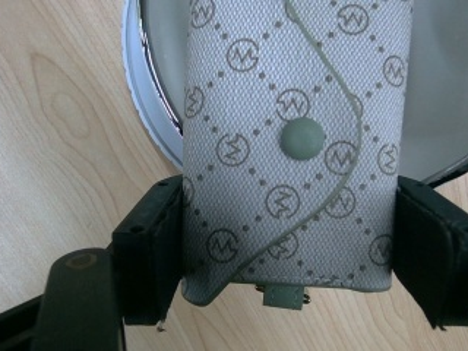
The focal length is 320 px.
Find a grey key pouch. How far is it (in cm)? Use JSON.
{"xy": [293, 146], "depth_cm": 7.9}
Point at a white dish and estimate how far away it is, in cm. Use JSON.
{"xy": [461, 81], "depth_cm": 11.6}
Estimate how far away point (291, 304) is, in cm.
8.6
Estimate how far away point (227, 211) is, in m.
0.082
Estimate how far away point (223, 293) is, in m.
0.205
